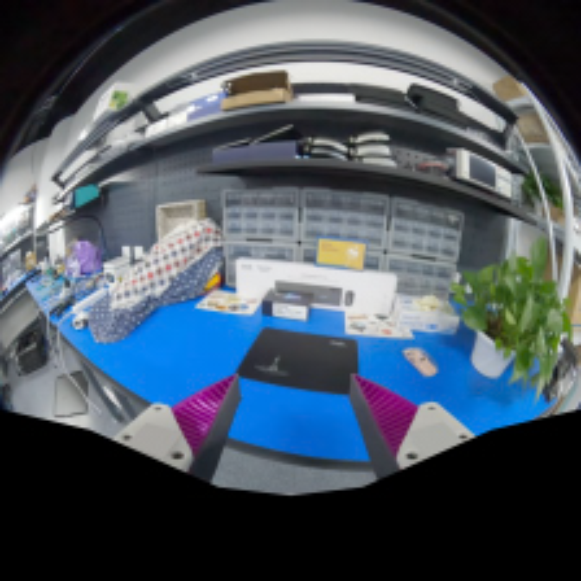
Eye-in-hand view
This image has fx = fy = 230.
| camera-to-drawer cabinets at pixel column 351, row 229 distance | 70 cm. |
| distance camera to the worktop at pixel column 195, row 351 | 52 cm. |
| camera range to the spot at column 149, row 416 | 8 cm. |
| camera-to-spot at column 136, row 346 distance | 51 cm. |
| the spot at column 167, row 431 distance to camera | 7 cm. |
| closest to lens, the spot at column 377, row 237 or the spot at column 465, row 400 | The spot at column 465, row 400. |
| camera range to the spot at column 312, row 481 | 82 cm. |
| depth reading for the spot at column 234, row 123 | 68 cm. |
